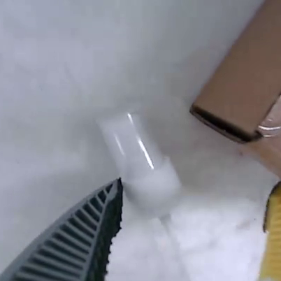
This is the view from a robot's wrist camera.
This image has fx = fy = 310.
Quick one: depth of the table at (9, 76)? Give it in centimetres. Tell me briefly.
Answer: Estimated at 13.0 centimetres.
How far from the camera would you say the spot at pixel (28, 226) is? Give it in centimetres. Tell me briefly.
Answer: Depth: 14.4 centimetres.
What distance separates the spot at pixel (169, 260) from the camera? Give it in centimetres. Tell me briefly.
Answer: Close to 16.2 centimetres.
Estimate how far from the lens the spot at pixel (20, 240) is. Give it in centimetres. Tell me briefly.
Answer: I'd estimate 14.5 centimetres.
